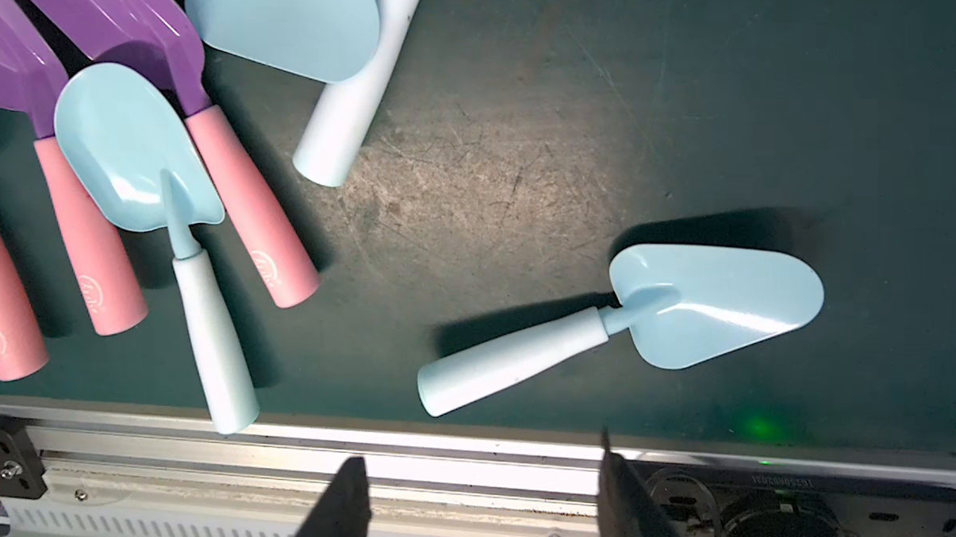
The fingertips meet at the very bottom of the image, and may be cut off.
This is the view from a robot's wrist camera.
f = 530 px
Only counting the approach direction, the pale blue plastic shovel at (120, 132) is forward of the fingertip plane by 182 millimeters.
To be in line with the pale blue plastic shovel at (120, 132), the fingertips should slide 174 millimeters to the left.
